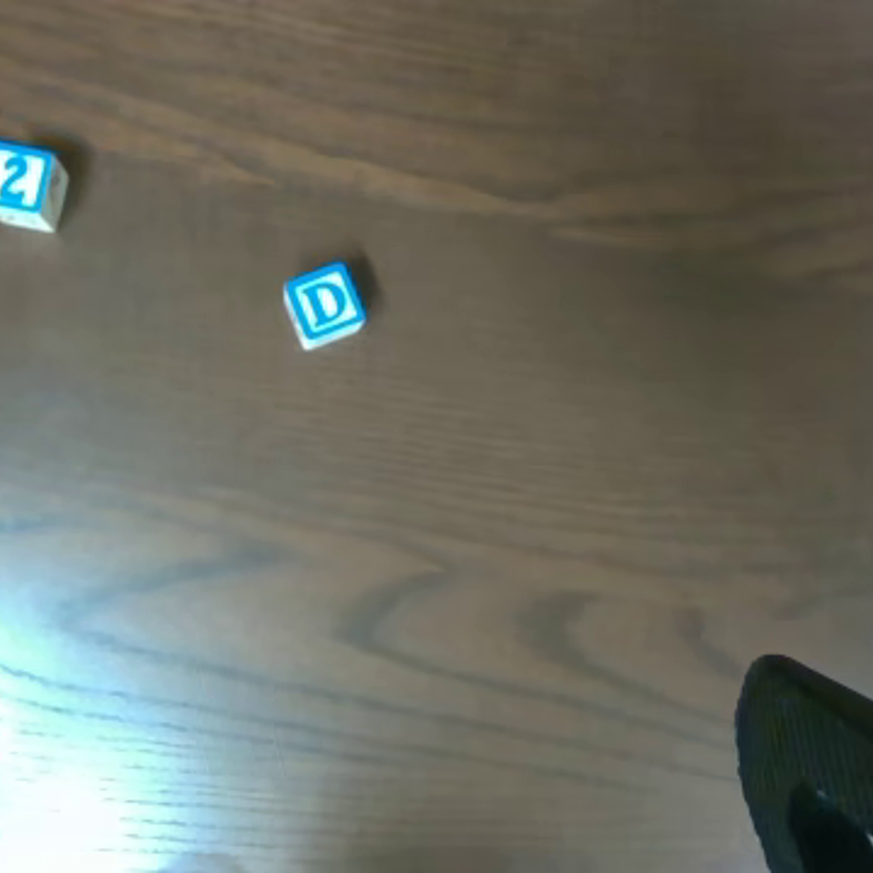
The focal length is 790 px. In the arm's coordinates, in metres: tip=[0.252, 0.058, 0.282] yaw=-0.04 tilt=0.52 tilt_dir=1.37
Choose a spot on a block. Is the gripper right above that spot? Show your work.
Block: pixel (25, 180)
Where the gripper would land: (294, 553)
Offset right in the image ≈ -0.123 m
Offset up in the image ≈ 0.169 m
Image right, in the arm's axes = (cos(yaw), sin(yaw)) = (cos(-0.04), sin(-0.04)) = (0.999, -0.040)
Image up, in the arm's axes = (-sin(yaw), cos(yaw)) = (0.040, 0.999)
Move = offset right · image right + offset up · image up = -0.123 · (0.999, -0.040) + 0.169 · (0.040, 0.999) = (-0.116, 0.174) m
Target = tip + move = (0.252, 0.058) + (-0.116, 0.174) = (0.136, 0.232) m
Distance to move = √((-0.116)² + 0.174²) = 0.209 m
Lined up (within 0.02 m)? 0.209 ≥ 0.02, so no
